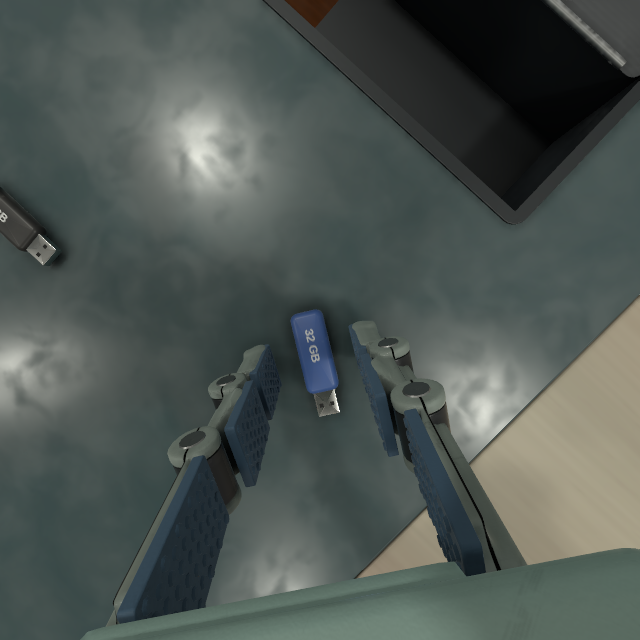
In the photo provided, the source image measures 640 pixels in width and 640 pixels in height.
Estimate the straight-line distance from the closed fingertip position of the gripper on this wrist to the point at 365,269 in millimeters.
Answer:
68

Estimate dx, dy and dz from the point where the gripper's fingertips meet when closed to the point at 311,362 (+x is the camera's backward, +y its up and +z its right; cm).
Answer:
(-2.8, 0.2, -0.2)

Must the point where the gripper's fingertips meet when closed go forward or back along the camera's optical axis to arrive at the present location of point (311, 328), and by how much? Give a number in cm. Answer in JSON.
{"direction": "forward", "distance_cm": 2.7}

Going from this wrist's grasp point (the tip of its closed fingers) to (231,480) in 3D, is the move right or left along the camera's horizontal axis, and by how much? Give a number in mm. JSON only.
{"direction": "left", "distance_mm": 26}

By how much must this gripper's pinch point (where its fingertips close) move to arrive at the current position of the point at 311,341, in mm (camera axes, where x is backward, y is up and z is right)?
(-27, 13, -2)

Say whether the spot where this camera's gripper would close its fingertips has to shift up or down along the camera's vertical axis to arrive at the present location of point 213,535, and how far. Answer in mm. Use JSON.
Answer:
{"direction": "down", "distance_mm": 34}

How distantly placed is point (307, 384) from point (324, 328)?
0.032m

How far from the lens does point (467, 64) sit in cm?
27.2

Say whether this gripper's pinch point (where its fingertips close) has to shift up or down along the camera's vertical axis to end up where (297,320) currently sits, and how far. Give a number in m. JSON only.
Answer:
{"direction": "up", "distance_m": 0.024}

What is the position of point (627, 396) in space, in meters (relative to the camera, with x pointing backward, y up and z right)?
(-0.197, -0.041, 0.166)

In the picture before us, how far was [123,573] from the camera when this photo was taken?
0.716 ft

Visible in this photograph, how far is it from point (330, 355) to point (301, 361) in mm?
16

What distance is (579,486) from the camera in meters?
0.200

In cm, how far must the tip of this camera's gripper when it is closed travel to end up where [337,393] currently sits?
4.3

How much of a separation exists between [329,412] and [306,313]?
0.056 metres

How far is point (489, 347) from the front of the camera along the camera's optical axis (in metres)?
0.199

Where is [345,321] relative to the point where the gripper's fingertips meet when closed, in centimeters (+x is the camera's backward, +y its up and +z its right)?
(-3.5, 2.4, 1.7)

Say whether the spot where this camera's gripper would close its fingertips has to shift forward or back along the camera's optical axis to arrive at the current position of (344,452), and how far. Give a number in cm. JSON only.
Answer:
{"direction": "forward", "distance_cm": 3.8}

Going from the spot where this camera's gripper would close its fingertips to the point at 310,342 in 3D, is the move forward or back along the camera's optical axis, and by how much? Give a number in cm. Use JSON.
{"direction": "forward", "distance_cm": 2.7}

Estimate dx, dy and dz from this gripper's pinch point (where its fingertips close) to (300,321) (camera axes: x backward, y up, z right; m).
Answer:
(-0.027, 0.024, -0.008)
